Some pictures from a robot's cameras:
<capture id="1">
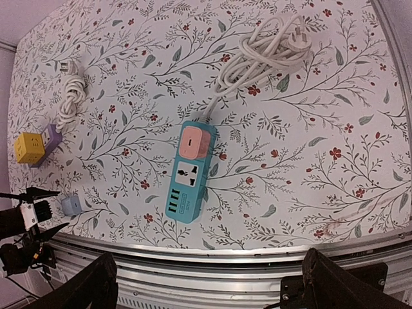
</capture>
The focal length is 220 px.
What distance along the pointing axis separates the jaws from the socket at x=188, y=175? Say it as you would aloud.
two hundred twenty-five millimetres
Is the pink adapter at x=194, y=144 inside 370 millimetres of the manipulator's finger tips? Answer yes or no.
yes
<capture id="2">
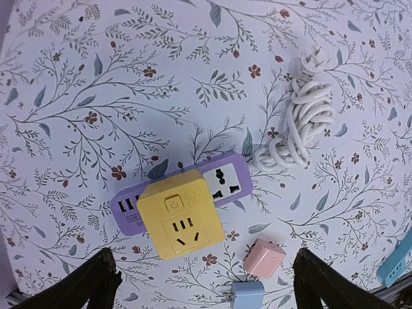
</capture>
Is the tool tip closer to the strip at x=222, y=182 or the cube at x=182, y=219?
the cube
